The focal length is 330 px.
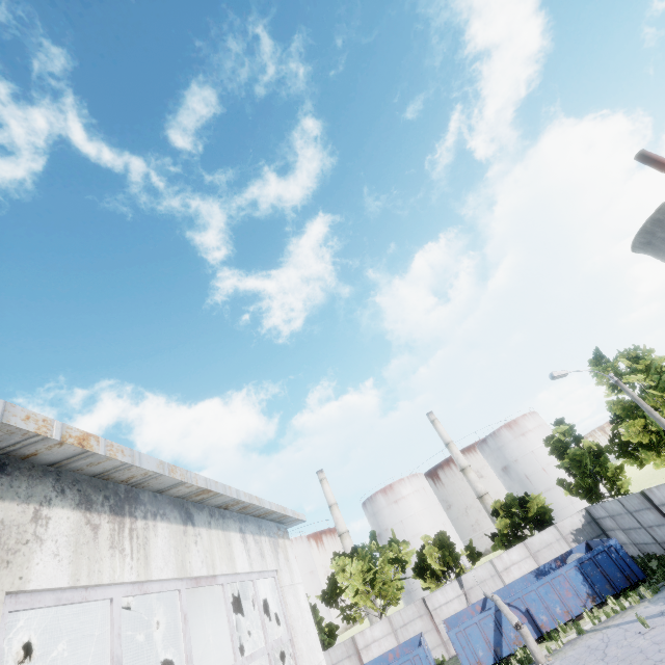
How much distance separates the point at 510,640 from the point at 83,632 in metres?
21.9

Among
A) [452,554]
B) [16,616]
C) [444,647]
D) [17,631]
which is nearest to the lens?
[16,616]

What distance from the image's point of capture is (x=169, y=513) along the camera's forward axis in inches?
174

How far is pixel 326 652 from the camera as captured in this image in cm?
2544

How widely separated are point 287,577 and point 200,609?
2561 millimetres

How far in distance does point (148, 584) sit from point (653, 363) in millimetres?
26513

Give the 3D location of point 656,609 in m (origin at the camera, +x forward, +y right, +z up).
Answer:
(15.67, 15.26, -13.05)

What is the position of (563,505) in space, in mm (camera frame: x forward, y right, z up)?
(51625, 35896, -26861)

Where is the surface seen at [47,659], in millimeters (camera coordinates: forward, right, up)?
(7887, -6765, -7751)

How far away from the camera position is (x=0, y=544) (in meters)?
2.44

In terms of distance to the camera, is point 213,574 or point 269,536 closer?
point 213,574

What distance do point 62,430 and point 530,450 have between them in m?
67.3

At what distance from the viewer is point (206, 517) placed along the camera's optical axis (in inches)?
205

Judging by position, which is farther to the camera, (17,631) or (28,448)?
(17,631)

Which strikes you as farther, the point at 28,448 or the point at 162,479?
the point at 162,479

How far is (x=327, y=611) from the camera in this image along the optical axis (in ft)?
180

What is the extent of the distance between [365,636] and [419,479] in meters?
36.6

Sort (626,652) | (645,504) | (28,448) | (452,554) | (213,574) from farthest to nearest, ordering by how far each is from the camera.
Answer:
(452,554), (645,504), (626,652), (213,574), (28,448)

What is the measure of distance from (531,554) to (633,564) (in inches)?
313

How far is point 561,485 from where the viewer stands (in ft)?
94.8

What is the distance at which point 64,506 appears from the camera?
10.0 ft

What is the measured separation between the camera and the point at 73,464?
3195 millimetres

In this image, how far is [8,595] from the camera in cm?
240
